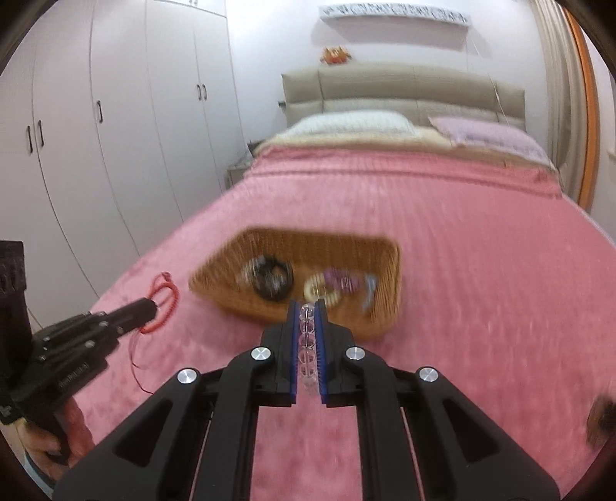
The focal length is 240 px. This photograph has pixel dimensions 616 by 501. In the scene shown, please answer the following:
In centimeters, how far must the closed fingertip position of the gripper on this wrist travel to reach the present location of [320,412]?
15.7

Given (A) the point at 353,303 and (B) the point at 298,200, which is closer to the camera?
(A) the point at 353,303

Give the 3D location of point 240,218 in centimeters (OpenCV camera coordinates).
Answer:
(-18.9, -9.1, 64.4)

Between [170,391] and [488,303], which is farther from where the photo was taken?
[488,303]

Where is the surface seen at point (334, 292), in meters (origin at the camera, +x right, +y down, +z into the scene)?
(0.038, 0.058, 0.328)

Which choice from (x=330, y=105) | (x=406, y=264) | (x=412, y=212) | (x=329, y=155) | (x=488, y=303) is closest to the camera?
(x=488, y=303)

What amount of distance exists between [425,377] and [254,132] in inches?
86.87

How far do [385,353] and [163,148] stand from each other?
59.78 inches

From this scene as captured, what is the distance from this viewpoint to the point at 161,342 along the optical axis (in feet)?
0.98

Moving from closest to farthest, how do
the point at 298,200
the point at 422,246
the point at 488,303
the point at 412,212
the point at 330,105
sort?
1. the point at 488,303
2. the point at 422,246
3. the point at 412,212
4. the point at 298,200
5. the point at 330,105

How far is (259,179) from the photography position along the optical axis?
96.2 cm

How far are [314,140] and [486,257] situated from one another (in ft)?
3.18

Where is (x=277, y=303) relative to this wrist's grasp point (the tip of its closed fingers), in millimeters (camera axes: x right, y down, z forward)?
(-44, 40, 207)

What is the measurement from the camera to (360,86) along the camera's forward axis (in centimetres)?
132.2

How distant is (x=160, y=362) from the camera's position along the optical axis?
0.877 feet

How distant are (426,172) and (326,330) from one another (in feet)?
3.09

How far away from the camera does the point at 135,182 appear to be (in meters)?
1.01

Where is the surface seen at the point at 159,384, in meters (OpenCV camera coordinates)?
(-0.200, 0.180, 0.237)

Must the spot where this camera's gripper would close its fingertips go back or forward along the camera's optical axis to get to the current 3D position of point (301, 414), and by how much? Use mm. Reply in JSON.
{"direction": "forward", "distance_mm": 80}

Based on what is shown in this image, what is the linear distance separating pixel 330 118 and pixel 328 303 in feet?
3.76

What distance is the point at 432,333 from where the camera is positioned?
271mm

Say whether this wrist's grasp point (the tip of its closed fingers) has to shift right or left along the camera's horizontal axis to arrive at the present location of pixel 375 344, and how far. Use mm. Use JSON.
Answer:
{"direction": "right", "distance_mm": 85}

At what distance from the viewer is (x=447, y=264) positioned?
0.38 m

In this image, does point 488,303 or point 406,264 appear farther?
point 406,264

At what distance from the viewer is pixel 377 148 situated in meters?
1.02

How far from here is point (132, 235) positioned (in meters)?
1.04

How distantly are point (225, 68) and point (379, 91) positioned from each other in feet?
4.26
